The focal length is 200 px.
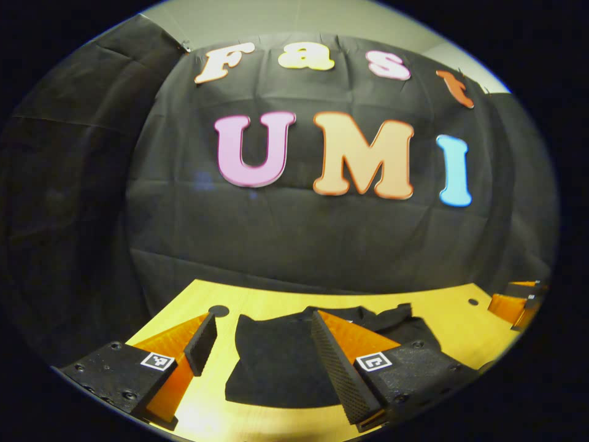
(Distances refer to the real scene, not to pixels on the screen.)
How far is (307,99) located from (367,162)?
332mm

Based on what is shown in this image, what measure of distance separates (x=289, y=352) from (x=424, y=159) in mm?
728

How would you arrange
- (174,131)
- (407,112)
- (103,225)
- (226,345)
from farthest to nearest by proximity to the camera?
1. (174,131)
2. (407,112)
3. (103,225)
4. (226,345)

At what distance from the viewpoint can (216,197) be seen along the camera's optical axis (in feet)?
2.127

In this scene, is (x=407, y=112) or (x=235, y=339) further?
(x=407, y=112)

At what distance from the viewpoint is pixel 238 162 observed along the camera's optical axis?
631 mm

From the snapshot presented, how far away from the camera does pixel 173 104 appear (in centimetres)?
60.3

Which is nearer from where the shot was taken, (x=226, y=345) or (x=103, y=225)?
(x=226, y=345)

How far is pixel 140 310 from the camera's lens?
610 mm

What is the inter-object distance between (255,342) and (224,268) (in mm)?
422

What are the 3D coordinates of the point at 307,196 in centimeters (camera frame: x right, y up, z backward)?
(4.1, 9.0, -61.6)

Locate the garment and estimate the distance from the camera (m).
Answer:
(280,362), 0.244 m

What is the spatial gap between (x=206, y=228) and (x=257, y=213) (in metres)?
0.210

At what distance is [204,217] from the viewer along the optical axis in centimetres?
65.9

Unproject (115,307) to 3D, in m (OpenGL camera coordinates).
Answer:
(-0.694, -0.402, -0.440)

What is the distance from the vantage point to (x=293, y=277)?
647 mm

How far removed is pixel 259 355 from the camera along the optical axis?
0.854 ft

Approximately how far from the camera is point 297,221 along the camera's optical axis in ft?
2.058
